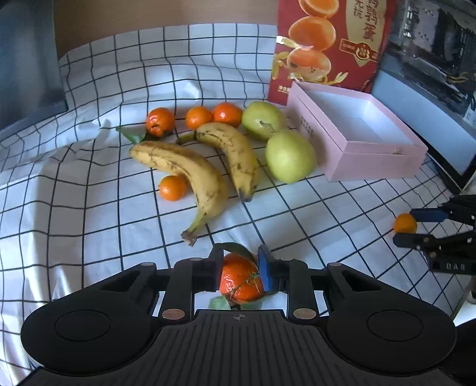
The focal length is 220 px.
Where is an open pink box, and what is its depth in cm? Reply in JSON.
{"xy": [371, 166], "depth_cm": 27.5}
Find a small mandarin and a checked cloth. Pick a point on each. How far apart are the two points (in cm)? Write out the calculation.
Small mandarin: pixel (172, 187), depth ≈ 23.2 cm
Checked cloth: pixel (89, 208), depth ≈ 23.0 cm
Gap in the image plane ≈ 11.5 cm
Depth gap = 23.2 - 23.0 = 0.2 cm
Straight-line distance = √(gap in the image plane² + depth gap²) = √(11.5² + 0.2²) = 11.5 cm
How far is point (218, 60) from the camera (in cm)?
39.2
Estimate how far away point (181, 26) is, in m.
0.316
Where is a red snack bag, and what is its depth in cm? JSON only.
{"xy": [330, 44], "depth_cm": 32.1}
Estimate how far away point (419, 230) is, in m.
0.235
